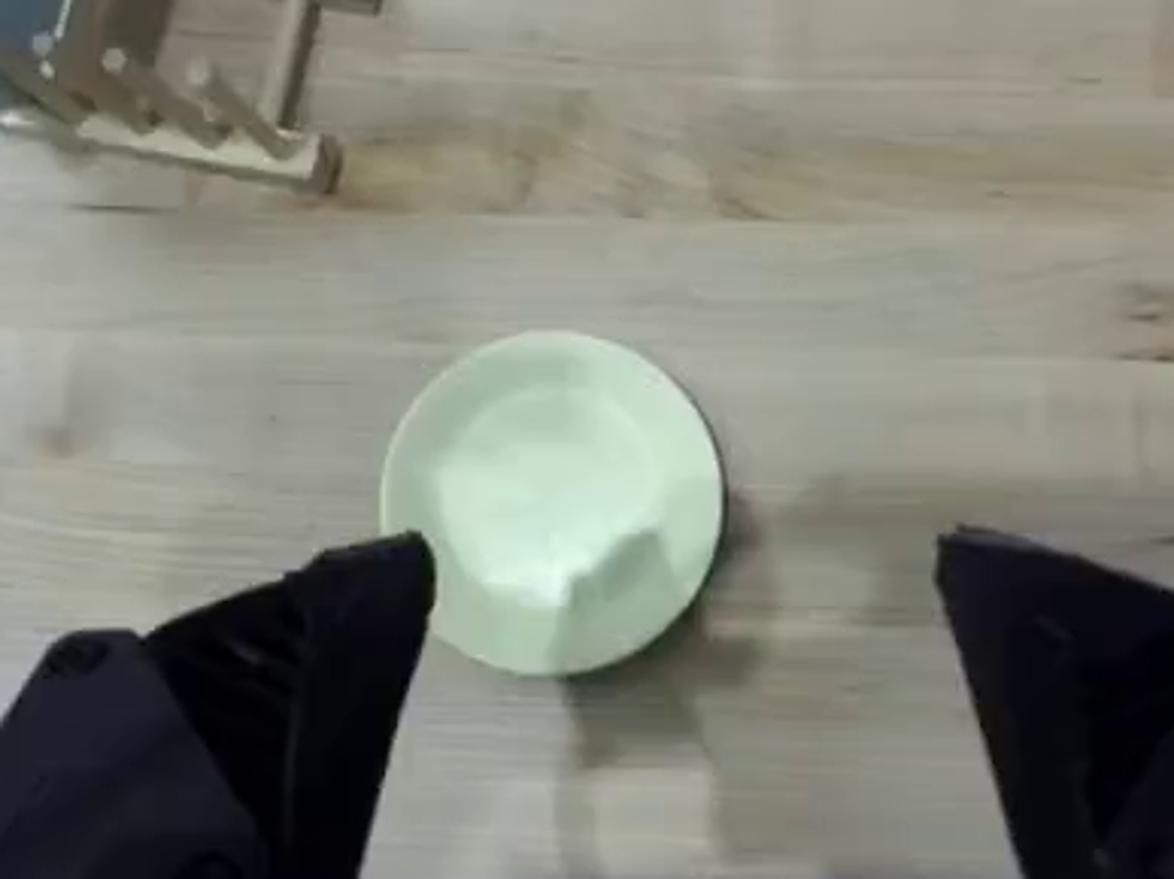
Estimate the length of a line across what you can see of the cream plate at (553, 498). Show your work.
Actual size ≈ 11.5 cm
Edges: (483, 345), (629, 655)
Apparent size = √((629 - 483)² + (655 - 345)²) = 343 px
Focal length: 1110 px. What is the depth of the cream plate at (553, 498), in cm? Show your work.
Distance = focal length × actual size / apparent size = 1110 × 11.5 / 343 = 37.2 cm
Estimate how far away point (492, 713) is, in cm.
37.2
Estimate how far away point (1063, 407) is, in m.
0.369
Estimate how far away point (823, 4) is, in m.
0.387
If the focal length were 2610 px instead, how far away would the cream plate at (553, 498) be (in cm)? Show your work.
Distance = focal length × actual size / apparent size = 2610 × 11.5 / 343 = 87.5 cm
